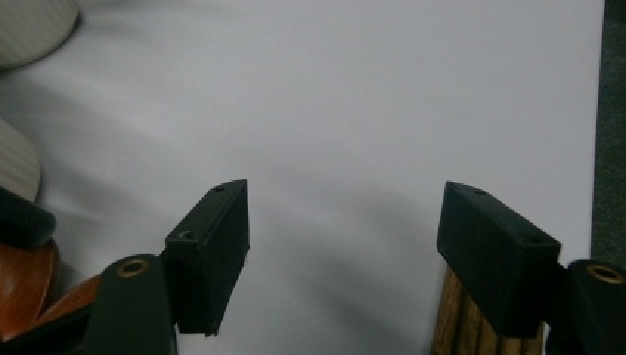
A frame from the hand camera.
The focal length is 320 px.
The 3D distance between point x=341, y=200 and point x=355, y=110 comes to 5.5 cm.
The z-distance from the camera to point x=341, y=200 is 15.0 cm.
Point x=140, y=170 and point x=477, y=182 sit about 16.4 cm from each other.
